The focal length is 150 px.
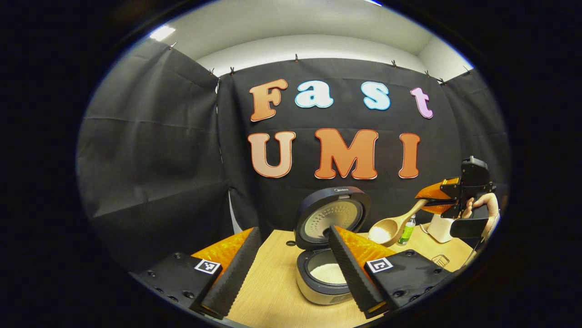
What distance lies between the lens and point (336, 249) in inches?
4.43

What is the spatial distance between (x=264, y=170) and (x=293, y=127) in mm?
338

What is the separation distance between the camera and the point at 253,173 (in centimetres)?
93.8

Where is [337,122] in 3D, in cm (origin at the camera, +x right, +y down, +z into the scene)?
(25.3, -27.2, 74.9)

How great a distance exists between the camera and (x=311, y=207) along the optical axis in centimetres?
32.3

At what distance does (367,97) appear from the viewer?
27.41 inches

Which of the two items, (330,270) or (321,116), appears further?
(321,116)

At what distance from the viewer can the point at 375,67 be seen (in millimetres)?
658

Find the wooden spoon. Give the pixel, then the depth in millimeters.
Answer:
(393, 227), 219 millimeters

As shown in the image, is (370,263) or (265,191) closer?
(370,263)

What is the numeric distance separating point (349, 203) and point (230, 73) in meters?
1.286

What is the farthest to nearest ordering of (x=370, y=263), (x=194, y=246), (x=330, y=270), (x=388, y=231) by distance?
1. (x=194, y=246)
2. (x=330, y=270)
3. (x=388, y=231)
4. (x=370, y=263)

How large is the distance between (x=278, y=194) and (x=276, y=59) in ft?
3.653

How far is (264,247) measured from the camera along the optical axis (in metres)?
0.628

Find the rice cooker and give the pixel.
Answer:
(318, 291)

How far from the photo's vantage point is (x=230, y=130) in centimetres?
91.7

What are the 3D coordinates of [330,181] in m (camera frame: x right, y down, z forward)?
(0.214, 0.095, 0.779)

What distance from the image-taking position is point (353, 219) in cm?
38.9

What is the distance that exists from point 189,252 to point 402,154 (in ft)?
4.507
